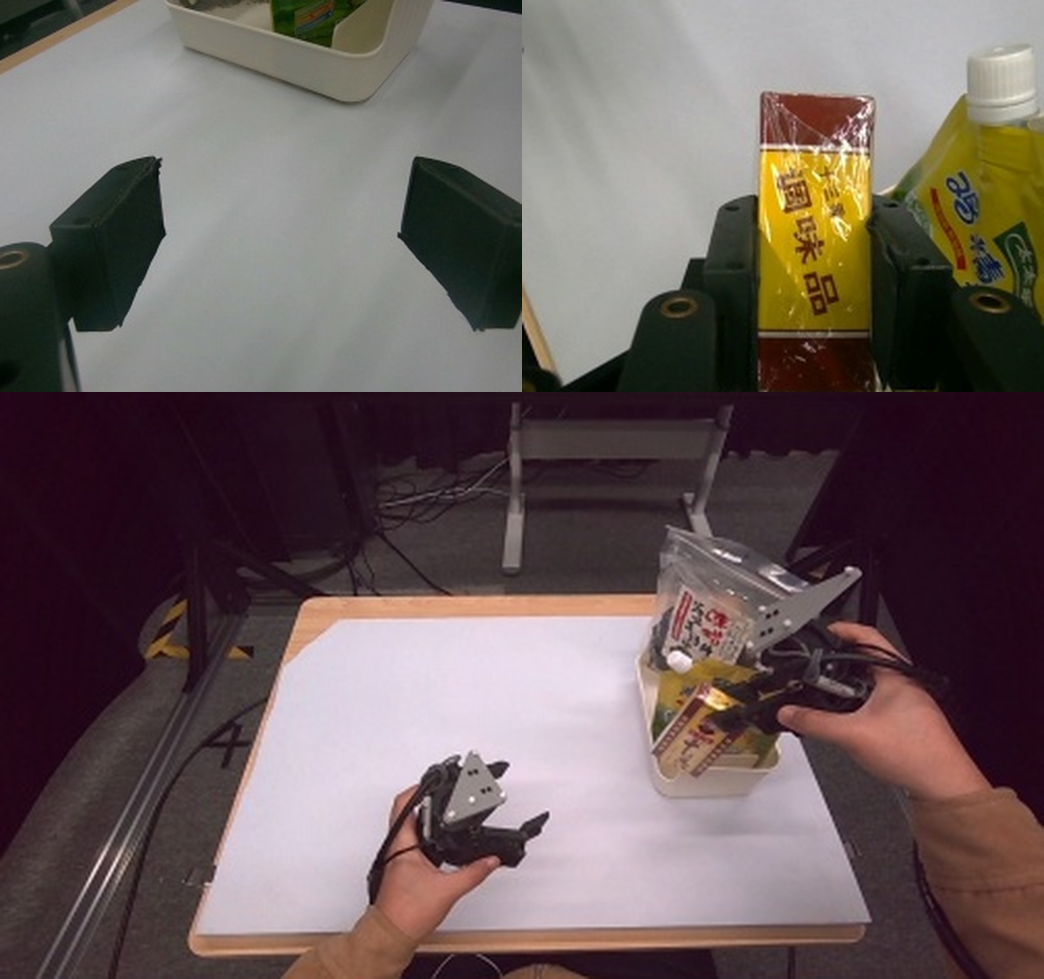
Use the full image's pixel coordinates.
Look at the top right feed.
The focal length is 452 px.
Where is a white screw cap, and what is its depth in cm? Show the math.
Position in the image: (1001, 82)
Edge pixels: (998, 48), (1004, 122)
Apparent size = √((1004 − 998)² + (122 − 48)²) = 74 px
Physical size ≈ 2.3 cm
Distance from the camera = focal length × physical size / apparent size = 452 × 2.3 / 74 = 14.0 cm
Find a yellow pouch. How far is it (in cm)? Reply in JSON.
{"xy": [1005, 221], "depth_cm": 15.8}
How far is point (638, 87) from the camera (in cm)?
35.5
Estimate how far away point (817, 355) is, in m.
0.094
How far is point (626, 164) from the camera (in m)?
0.338
